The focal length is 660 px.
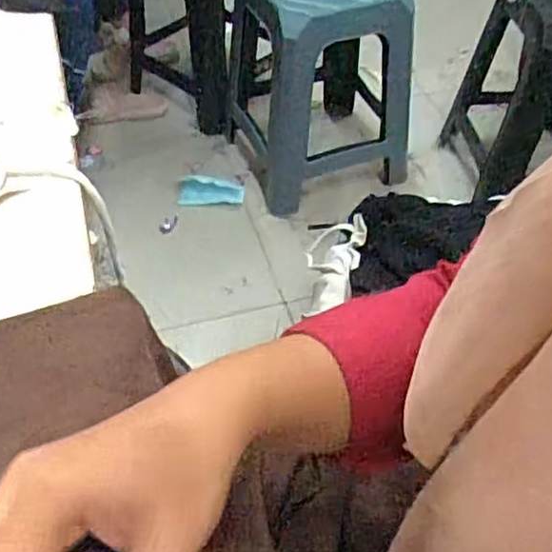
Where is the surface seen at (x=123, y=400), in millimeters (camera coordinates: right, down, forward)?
(-83, 68, 358)

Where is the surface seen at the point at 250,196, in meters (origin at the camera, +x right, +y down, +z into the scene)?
(-0.058, -0.182, 1.520)

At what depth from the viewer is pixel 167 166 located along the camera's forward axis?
171.9 centimetres

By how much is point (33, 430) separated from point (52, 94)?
1.047ft

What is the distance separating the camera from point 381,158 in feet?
5.089

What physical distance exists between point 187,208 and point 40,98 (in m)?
0.977

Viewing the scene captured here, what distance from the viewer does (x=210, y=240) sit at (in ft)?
5.041

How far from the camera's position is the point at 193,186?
1526mm

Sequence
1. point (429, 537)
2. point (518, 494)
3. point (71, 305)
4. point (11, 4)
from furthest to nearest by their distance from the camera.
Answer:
point (11, 4) > point (71, 305) > point (429, 537) > point (518, 494)

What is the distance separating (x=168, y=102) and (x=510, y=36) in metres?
0.852

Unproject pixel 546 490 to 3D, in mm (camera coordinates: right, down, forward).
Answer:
(91, 72, 224)

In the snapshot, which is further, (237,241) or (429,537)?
(237,241)

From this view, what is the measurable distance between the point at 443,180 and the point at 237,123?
0.555 metres

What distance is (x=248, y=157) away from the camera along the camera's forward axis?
176.7 cm

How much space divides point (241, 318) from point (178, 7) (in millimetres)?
884

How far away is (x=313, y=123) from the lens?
1.610 meters

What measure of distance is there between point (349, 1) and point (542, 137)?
0.466 m

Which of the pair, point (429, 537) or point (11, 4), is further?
point (11, 4)

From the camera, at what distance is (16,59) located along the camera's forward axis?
23.03 inches

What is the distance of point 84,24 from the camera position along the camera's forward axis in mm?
1669

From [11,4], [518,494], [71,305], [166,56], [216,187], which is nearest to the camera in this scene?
[518,494]

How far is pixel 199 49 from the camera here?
1.919 meters
